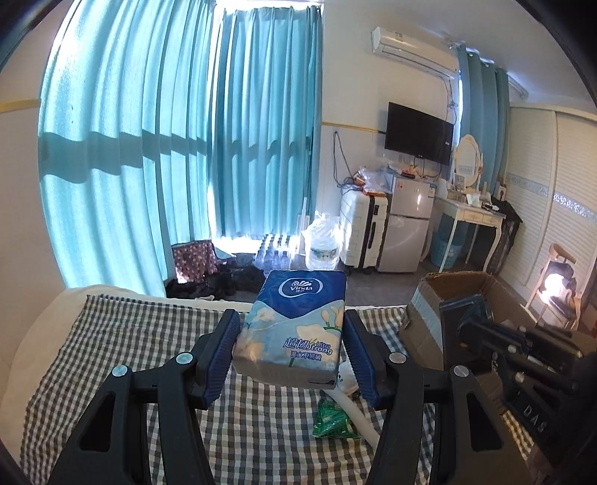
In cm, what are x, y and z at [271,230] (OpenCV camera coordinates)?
(-16.8, -23.6, 214.2)

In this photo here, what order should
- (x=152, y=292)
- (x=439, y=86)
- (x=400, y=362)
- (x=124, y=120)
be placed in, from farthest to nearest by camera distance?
(x=439, y=86) → (x=152, y=292) → (x=124, y=120) → (x=400, y=362)

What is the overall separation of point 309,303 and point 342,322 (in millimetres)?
20

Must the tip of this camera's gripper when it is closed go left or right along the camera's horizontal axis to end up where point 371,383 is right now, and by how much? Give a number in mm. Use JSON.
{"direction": "right", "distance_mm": 29}

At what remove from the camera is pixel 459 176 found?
1.661 m

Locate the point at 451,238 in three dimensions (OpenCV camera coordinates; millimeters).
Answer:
(1353, -150, 1578)

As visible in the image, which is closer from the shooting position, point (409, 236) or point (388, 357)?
point (388, 357)

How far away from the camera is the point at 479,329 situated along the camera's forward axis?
0.115 metres

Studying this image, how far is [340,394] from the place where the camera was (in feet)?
0.993

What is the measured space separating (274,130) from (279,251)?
1040mm

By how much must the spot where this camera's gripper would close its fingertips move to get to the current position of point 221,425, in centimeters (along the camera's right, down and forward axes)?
(-10.1, 21.6, 13.1)

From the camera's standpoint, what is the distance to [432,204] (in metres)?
1.559

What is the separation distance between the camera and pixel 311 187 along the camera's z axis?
191.7 centimetres

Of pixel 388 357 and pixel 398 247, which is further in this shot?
pixel 398 247

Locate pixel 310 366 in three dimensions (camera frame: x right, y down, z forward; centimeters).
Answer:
(0.9, 4.4, 8.5)

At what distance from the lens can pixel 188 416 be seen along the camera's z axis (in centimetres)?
4.9

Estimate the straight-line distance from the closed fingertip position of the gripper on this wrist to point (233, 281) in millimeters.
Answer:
1432

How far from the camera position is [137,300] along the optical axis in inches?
17.48

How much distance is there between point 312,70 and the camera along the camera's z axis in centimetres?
147.9

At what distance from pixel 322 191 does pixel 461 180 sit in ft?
4.611

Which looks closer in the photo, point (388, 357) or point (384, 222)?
point (388, 357)

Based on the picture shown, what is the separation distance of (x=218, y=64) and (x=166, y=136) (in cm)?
97.8

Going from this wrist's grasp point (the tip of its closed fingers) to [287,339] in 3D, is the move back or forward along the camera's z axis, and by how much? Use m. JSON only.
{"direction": "back", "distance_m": 0.034}

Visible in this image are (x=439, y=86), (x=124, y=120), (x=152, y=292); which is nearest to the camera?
(x=124, y=120)

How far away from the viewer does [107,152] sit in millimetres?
616

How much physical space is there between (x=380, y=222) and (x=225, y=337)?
1698mm

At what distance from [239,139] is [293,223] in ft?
3.000
